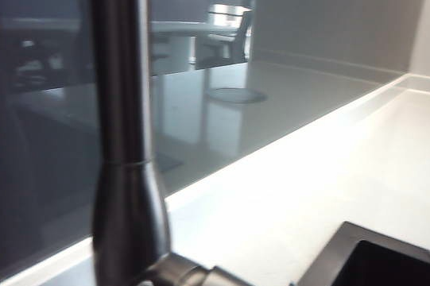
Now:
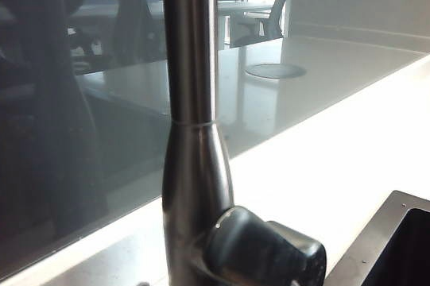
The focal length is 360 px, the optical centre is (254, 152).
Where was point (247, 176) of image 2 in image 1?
[198, 206]
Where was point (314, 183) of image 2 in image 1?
[267, 213]
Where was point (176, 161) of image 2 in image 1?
[107, 201]
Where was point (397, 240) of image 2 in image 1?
[345, 272]
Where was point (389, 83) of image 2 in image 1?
[345, 113]
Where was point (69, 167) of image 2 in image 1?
out of view
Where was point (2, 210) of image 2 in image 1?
out of view
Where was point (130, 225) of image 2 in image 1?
[62, 263]
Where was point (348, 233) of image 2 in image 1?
[298, 266]
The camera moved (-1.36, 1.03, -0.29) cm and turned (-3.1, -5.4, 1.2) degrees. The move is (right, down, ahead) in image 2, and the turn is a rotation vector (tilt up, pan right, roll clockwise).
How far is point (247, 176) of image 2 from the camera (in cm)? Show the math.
Same point in image 1: (198, 206)
Lens distortion: small
Corrected for the turn = (198, 206) rotated by (3.1, 5.4, -1.2) degrees = (234, 187)
Parallax in x = 234 - 247 = -13 px
Pixels from centre = 234 - 254 = -20 px
Depth = (focal length * move right - pixels from centre * move ahead) / parallax = (360 * (-1.36) - (-20) * (-0.29)) / (-13) = (-489.6 - 5.8) / (-13) = -495.4 / (-13) = 38.1 cm
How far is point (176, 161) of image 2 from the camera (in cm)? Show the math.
Same point in image 1: (107, 201)
Lens distortion: small
Corrected for the turn = (107, 201) rotated by (3.1, 5.4, -1.2) degrees = (147, 183)
Parallax in x = 147 - 176 = -29 px
Pixels from centre = 147 - 254 = -107 px
Depth = (focal length * move right - pixels from centre * move ahead) / parallax = (360 * (-1.36) - (-107) * (-0.29)) / (-29) = (-489.6 - 31.03) / (-29) = -520.63 / (-29) = 18.0 cm
